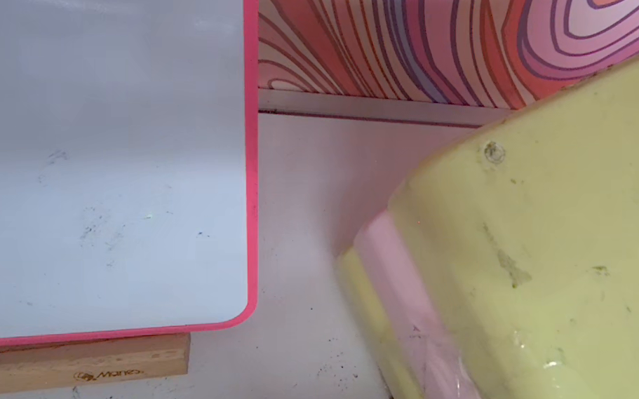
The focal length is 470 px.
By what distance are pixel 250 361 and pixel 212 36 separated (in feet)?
0.792

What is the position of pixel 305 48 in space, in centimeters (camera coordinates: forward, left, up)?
(42.3, 0.9, 12.4)

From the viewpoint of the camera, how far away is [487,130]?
0.195m

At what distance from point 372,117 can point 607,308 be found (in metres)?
0.329

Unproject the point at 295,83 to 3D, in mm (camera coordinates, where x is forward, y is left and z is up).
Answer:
(464, 19, 105)

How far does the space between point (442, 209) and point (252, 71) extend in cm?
10.6

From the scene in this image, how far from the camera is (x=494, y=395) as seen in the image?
0.656 ft

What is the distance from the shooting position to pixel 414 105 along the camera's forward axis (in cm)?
48.8

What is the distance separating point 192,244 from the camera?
0.282 meters

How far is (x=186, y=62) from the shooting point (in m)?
0.222

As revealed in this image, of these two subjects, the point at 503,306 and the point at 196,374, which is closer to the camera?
the point at 503,306

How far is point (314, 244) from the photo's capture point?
40.9 centimetres

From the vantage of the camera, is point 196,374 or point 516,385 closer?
point 516,385

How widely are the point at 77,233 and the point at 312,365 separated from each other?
192 millimetres

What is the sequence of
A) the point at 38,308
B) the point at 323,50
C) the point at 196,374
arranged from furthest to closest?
the point at 323,50
the point at 196,374
the point at 38,308

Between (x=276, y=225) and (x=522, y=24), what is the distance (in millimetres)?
272

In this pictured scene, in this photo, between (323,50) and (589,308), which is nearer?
(589,308)

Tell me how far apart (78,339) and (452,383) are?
22.8cm

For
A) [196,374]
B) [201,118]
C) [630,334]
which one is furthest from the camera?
[196,374]

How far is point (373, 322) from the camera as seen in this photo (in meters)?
0.339

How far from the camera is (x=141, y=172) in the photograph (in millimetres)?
253

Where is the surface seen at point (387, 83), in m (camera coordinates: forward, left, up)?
(0.465, -0.071, 0.108)

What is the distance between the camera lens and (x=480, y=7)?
1.245 feet
